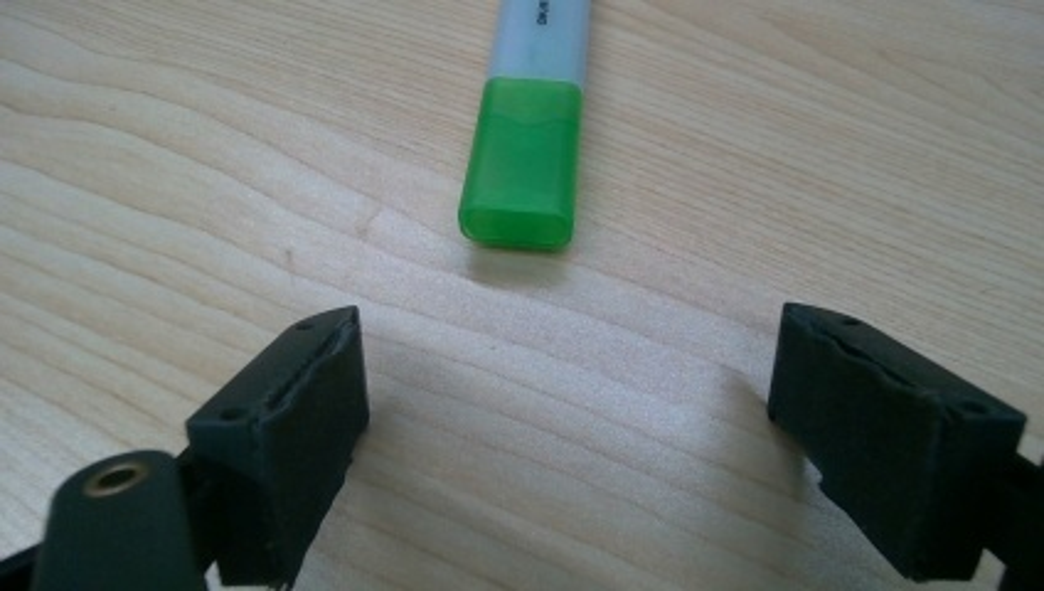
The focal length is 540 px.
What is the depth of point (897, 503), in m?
0.06
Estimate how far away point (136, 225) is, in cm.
12.6
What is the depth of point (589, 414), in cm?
10.4
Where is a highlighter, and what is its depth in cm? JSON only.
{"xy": [525, 136], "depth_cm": 11.8}
